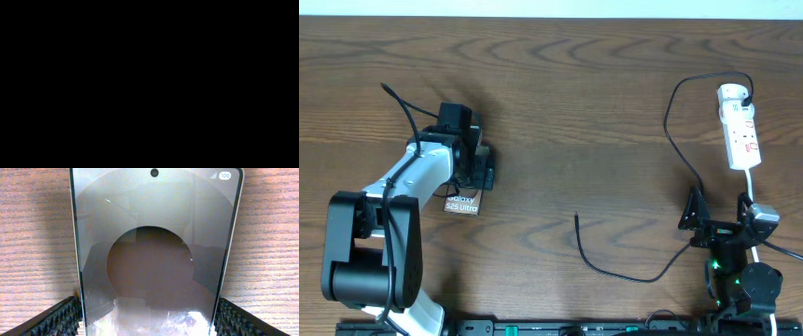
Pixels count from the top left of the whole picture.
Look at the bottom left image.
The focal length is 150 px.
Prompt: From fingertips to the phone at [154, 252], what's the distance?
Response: About 3.8 cm

